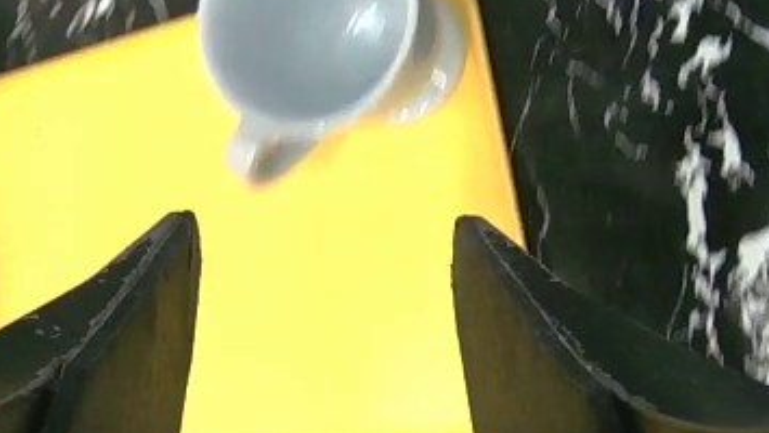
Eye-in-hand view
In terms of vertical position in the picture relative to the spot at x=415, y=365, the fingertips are further up.
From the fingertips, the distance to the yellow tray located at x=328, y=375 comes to 25.3 cm.
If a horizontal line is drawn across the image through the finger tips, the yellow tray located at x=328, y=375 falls below it.
